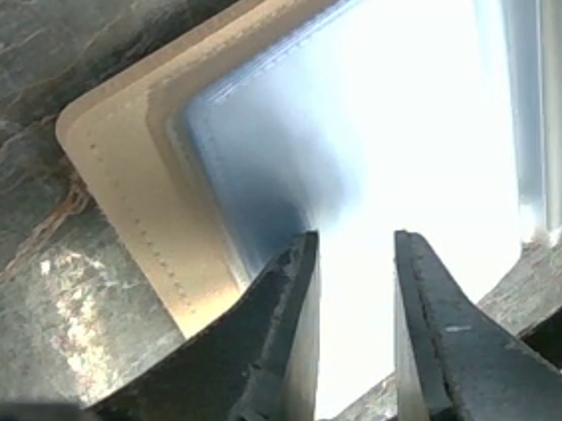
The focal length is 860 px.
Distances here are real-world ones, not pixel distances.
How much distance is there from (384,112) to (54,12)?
2.39 inches

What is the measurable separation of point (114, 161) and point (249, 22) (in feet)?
0.090

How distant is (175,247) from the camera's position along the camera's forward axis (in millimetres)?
139

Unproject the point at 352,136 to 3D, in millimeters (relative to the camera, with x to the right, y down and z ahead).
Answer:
(12, -13, 146)

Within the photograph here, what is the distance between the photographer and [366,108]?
0.474ft

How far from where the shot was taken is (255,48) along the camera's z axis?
126mm

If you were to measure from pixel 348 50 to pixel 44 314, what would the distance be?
0.202 feet

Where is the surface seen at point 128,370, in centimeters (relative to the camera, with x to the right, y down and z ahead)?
(-2.6, 2.7, 15.3)

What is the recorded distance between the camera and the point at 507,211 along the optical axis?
0.192 meters

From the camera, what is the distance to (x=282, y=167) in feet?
0.462

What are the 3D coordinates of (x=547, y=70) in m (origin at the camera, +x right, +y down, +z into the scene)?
(0.053, -0.028, 0.165)

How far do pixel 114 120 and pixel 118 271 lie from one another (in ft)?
0.097

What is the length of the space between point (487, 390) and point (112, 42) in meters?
0.067

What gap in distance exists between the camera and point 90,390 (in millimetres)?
151

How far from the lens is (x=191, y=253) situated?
0.142 meters

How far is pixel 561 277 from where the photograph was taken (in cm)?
24.2

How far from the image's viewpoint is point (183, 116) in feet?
0.410
